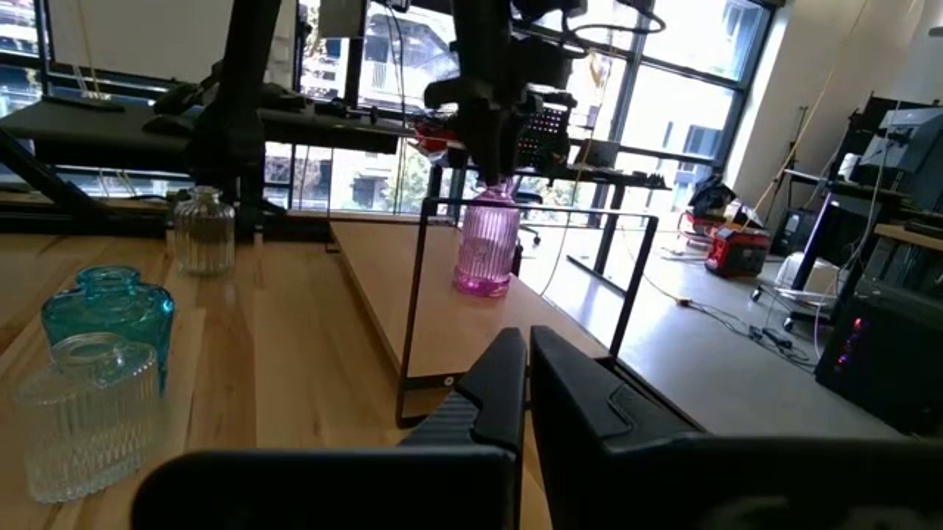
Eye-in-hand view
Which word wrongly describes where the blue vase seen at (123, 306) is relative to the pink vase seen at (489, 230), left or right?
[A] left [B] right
[B] right

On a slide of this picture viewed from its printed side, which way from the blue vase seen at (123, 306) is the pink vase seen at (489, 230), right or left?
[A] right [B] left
[A] right

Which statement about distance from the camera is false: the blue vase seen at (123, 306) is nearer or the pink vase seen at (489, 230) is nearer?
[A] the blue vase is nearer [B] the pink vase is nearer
[B] the pink vase is nearer

